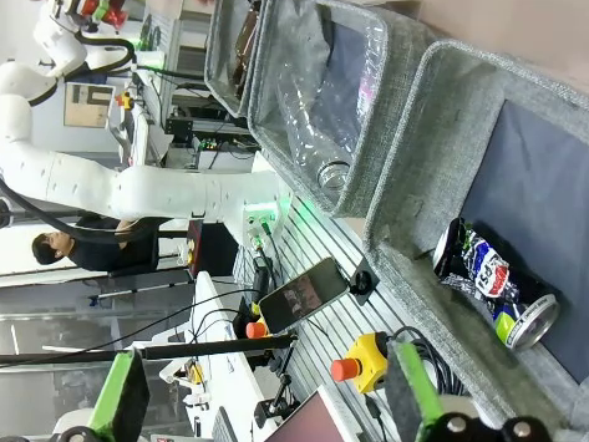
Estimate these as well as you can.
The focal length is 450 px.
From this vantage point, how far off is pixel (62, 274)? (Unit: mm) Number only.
3634

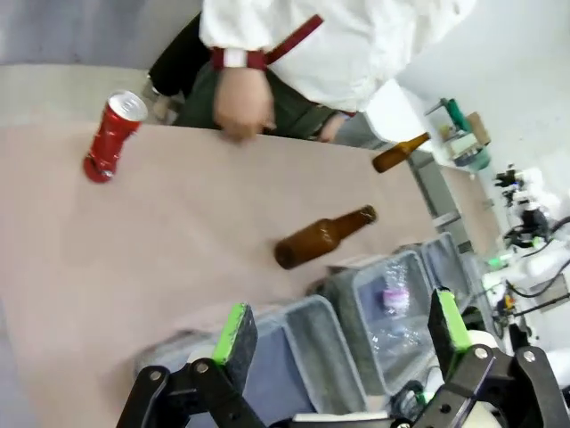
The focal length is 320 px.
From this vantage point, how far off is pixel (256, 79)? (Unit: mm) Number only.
516

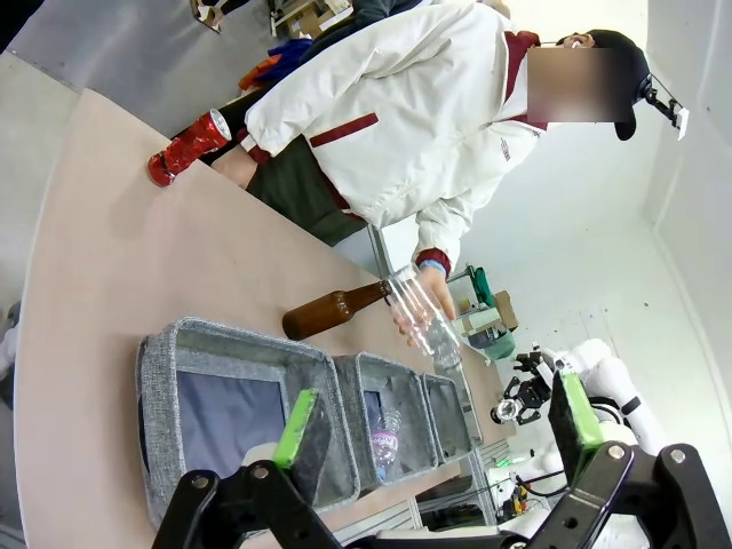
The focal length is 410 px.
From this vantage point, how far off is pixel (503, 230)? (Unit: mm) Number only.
3086

